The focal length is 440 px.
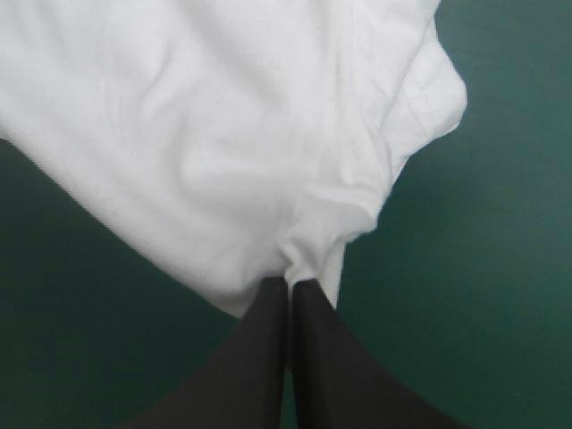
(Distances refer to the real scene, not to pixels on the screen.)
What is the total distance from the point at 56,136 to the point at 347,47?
11.5 centimetres

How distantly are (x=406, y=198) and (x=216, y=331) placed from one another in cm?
10.9

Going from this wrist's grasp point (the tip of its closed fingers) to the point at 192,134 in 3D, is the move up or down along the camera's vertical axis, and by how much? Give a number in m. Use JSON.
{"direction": "up", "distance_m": 0.054}

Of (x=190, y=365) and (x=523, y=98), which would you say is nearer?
(x=523, y=98)

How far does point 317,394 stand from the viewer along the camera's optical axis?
0.224 feet

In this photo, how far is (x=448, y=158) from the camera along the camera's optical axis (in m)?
0.175

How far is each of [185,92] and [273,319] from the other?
103 millimetres

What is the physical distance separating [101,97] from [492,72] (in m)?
0.147

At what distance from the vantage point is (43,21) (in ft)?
0.561

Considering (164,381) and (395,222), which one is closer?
(395,222)

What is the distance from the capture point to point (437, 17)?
0.538 ft

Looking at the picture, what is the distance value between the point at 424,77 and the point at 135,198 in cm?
11.5

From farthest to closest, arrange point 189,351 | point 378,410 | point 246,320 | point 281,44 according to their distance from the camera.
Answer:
point 189,351
point 281,44
point 246,320
point 378,410

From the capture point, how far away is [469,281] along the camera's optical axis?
0.184 metres

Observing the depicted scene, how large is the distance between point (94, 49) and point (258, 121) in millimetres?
70

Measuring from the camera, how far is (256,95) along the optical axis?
162 mm

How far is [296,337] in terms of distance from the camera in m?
0.101

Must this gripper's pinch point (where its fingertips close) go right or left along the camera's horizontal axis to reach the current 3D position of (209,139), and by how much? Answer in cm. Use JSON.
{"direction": "left", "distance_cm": 2.9}

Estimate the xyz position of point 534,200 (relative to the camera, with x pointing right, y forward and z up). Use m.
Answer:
(0.096, 0.172, -0.003)

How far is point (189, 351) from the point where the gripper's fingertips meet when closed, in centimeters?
11.6

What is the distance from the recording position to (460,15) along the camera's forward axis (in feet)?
0.532

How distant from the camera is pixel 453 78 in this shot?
16.0 centimetres

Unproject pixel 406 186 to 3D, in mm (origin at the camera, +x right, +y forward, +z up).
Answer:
(49, 180, 3)

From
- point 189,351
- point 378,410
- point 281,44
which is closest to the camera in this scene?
point 378,410

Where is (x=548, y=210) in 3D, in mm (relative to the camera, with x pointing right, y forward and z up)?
(102, 172, -6)

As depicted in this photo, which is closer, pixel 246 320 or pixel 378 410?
pixel 378 410

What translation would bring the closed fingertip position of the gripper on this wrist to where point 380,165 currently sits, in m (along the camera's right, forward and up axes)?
(0.031, 0.027, 0.042)
